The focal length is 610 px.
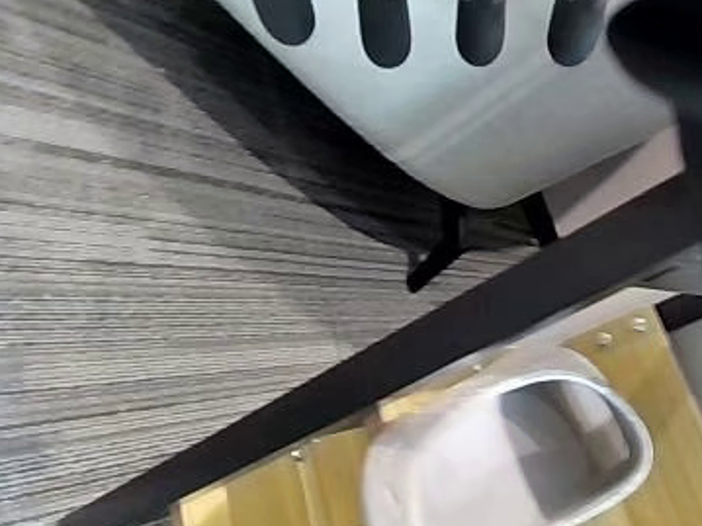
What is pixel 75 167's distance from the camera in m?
0.577

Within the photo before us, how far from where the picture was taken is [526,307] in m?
0.207

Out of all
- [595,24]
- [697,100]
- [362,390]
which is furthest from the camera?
[362,390]

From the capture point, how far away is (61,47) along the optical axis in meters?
0.625

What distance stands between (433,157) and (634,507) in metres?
0.401

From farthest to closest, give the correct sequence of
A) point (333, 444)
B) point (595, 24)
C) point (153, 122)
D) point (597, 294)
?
point (153, 122) > point (333, 444) > point (597, 294) > point (595, 24)

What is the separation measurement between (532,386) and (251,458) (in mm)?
151

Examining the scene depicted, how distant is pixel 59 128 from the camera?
1.920ft

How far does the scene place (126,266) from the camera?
0.562 metres

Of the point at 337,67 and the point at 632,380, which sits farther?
the point at 337,67

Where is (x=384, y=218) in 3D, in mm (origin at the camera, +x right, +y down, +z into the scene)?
(46, -60, 826)

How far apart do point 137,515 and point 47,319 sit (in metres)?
0.191

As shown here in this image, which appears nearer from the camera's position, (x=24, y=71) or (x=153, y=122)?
(x=24, y=71)

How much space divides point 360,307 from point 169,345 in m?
0.239

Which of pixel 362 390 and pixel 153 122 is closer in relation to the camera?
pixel 362 390

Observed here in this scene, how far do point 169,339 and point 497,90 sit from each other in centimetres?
37.6

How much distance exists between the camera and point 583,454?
1.058ft

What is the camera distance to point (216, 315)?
1.958 feet

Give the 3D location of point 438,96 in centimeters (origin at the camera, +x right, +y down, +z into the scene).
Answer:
(8.8, -16.5, 60.3)

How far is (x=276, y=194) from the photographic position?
0.716 m

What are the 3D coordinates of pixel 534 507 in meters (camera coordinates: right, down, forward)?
(0.091, 0.122, 0.292)

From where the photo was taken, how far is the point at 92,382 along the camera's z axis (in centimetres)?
49.9

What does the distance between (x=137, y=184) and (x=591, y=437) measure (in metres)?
0.464
